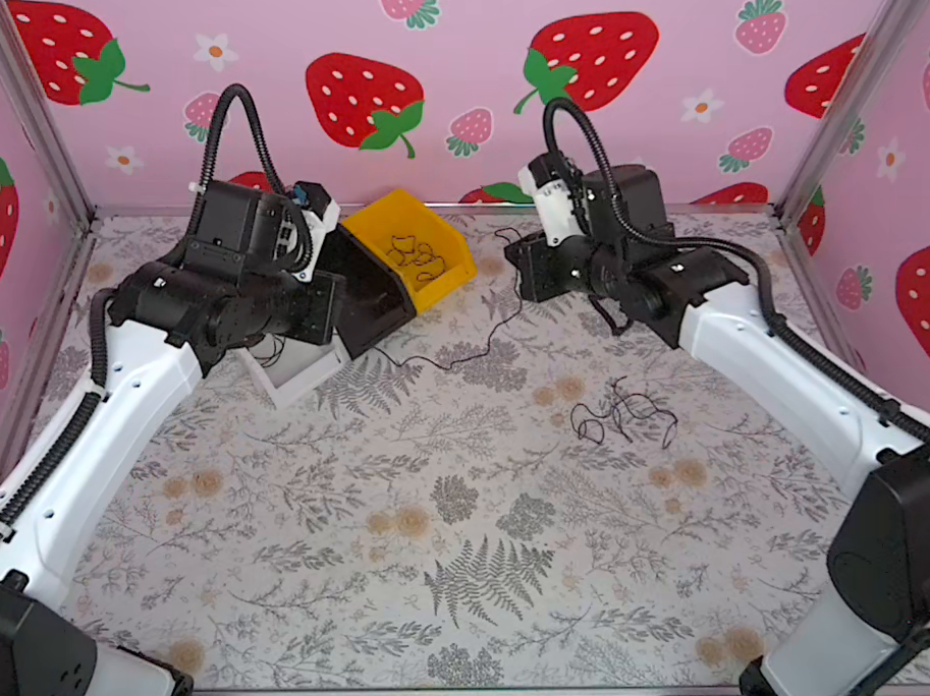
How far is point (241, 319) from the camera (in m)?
0.570
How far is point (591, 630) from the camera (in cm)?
82.6
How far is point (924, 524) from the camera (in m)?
0.448
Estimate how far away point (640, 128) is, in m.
1.165
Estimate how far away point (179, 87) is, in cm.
109.7
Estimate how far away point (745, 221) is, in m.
1.233
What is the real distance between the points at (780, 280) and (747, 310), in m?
0.668
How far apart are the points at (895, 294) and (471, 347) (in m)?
0.584
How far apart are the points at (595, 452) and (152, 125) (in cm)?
79.9
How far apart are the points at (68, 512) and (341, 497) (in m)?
0.515
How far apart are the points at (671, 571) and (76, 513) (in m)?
0.690
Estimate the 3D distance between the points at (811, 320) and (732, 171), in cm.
27.6
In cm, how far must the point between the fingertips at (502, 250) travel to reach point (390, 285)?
23.6
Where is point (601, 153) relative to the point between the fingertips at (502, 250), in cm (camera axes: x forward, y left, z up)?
-22.3, -5.3, 7.4
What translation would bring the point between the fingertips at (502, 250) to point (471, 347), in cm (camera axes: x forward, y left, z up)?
21.0, 1.6, -13.0
